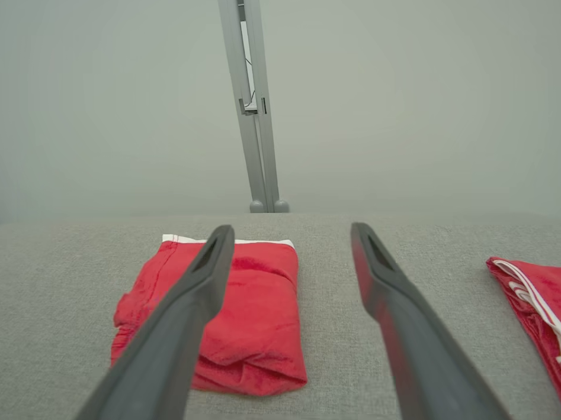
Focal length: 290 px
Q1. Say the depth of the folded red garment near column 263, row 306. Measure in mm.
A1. roughly 244 millimeters

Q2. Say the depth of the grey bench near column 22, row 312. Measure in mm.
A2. roughly 322 millimeters

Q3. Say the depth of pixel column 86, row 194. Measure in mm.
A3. roughly 866 millimeters

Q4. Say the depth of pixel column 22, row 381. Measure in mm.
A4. roughly 249 millimeters

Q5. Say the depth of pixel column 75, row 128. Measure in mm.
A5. roughly 760 millimeters

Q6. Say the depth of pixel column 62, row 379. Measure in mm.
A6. roughly 249 millimeters

